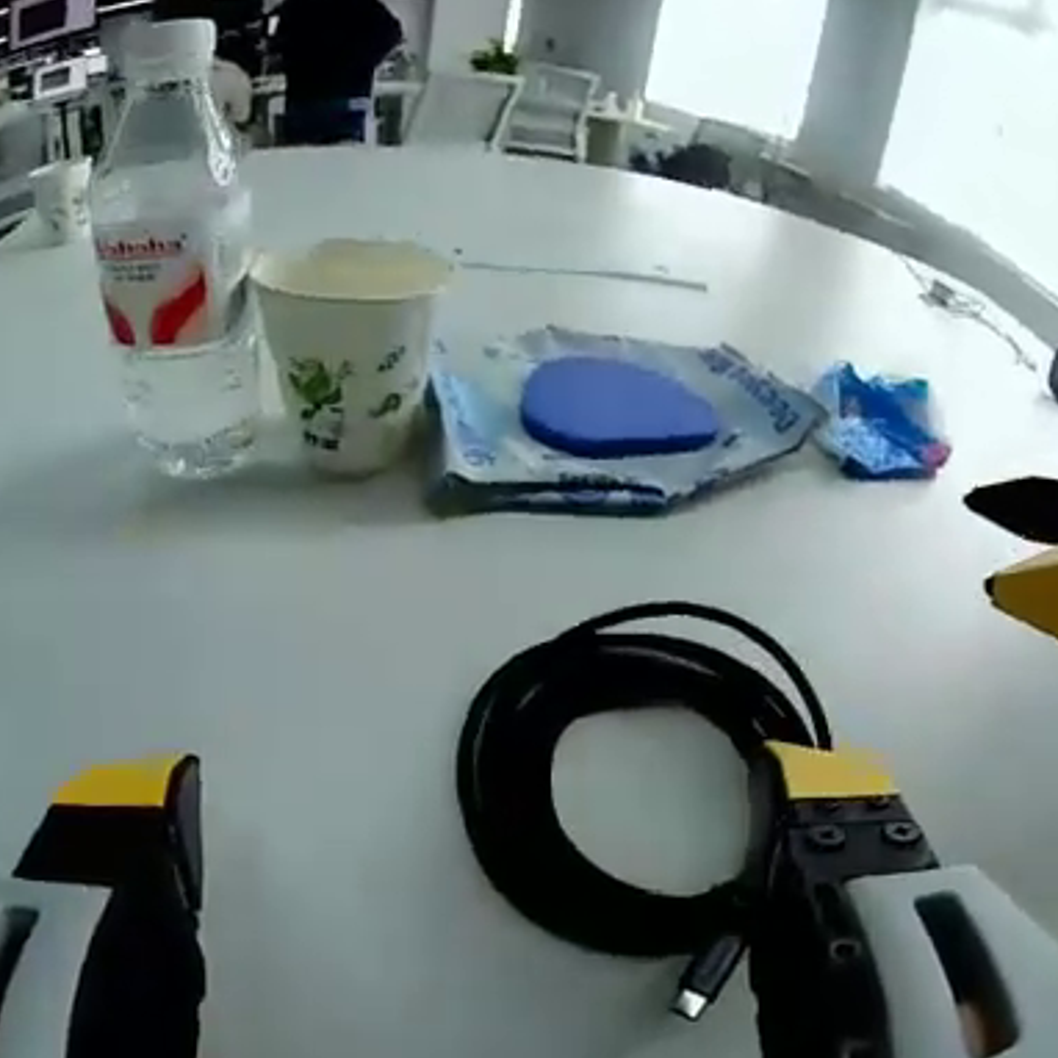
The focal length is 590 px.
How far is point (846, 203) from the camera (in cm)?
176.8
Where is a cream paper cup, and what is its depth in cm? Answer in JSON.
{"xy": [355, 353], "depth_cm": 19.5}
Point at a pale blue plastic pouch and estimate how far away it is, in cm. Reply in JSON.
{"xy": [502, 463], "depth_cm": 23.7}
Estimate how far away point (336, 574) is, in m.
0.201
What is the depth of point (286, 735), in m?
0.156
